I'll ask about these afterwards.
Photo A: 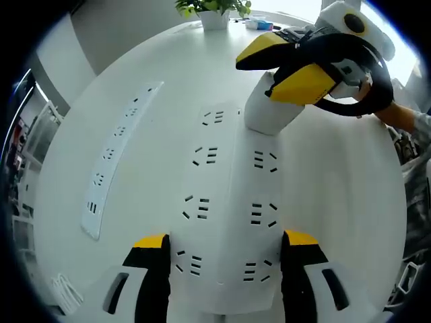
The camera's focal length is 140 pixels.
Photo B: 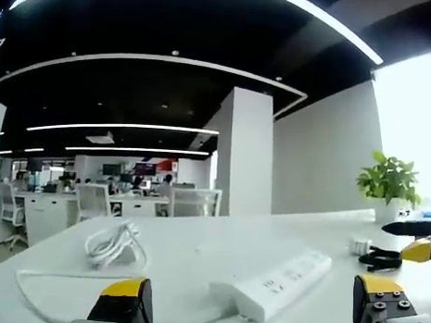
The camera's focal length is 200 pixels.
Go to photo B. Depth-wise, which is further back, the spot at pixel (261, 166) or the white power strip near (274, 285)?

The spot at pixel (261, 166).

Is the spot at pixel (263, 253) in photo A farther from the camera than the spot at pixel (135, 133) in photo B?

No.

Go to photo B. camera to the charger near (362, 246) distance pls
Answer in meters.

0.303 m.

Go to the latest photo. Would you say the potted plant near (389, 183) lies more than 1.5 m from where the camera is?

No.

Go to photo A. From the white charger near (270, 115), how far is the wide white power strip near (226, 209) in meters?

0.081 m.

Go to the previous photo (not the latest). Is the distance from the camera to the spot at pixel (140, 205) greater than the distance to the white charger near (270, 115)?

Yes.

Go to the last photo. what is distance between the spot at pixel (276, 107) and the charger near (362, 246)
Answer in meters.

3.506 m.

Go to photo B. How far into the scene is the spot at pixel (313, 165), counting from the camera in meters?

2.786 m.

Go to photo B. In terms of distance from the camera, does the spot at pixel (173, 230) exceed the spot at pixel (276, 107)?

No.

